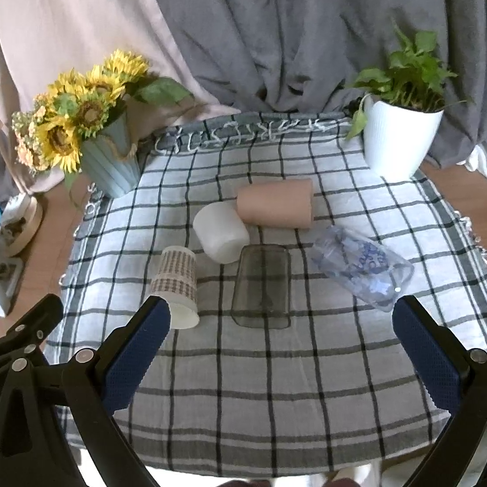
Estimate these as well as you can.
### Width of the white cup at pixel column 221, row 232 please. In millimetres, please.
62 mm

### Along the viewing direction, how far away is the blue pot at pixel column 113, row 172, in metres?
0.442 m

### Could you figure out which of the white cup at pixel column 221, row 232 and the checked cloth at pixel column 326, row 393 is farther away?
The white cup

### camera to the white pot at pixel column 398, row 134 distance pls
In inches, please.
15.4 in

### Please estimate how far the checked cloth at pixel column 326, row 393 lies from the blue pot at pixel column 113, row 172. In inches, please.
19.7 in

